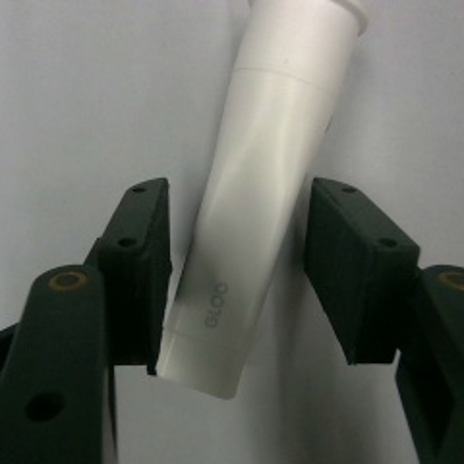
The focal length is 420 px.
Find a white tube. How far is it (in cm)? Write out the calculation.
Position in the image: (302, 33)
Opposite edges: (211, 172), (293, 201)
Size in pixels = sqrt((293 - 211)^2 + (201 - 172)^2) = 87 px
Real size: about 1.9 cm
Distance from the camera = focal length * real size / size in pixels = 420 * 1.9 / 87 = 9.2 cm
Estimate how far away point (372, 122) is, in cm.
10.6
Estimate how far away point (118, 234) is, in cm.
7.6
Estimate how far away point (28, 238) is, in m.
0.121
